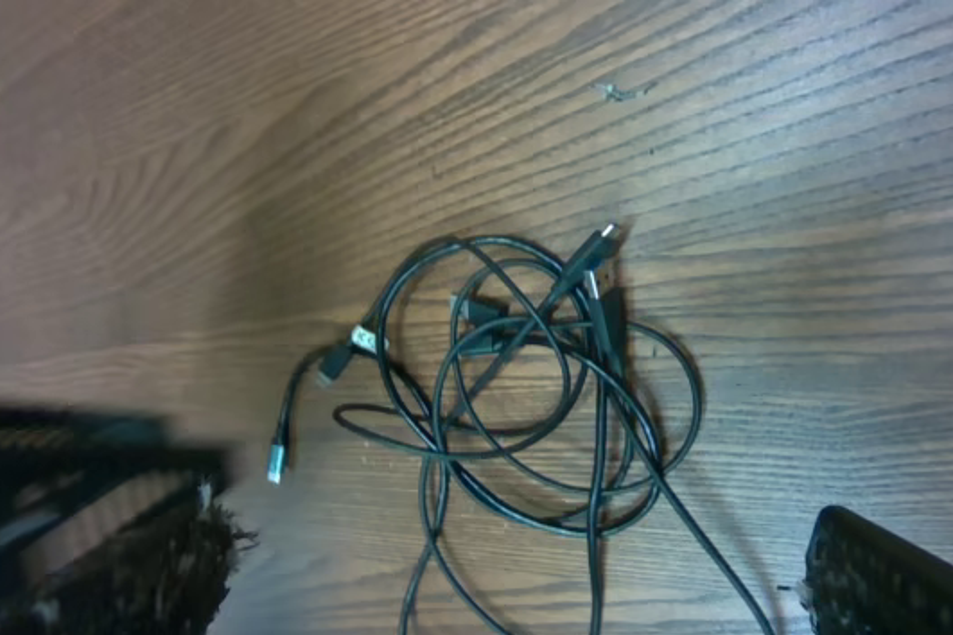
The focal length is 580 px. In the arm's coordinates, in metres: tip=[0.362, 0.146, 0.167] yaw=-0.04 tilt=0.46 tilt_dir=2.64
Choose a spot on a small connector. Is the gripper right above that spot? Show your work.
Small connector: at (275, 467)
Spot straight below the gripper: (695, 316)
Offset right in the image ≈ -0.258 m
Offset up in the image ≈ -0.125 m
Image right, in the arm's axes = (cos(yaw), sin(yaw)) = (cos(-0.04), sin(-0.04)) = (0.999, -0.040)
Image up, in the arm's axes = (-sin(yaw), cos(yaw)) = (0.040, 0.999)
Move = offset right × image right + offset up × image up = -0.258 × (0.999, -0.040) + (-0.125) × (0.040, 0.999) = (-0.263, -0.115) m
New position = tip + move = (0.362, 0.146) + (-0.263, -0.115) = (0.099, 0.031) m
Length of the move = √((-0.263)² + (-0.115)²) = 0.287 m
Lined up (within 0.02 m)? 0.287 ≥ 0.02, so no
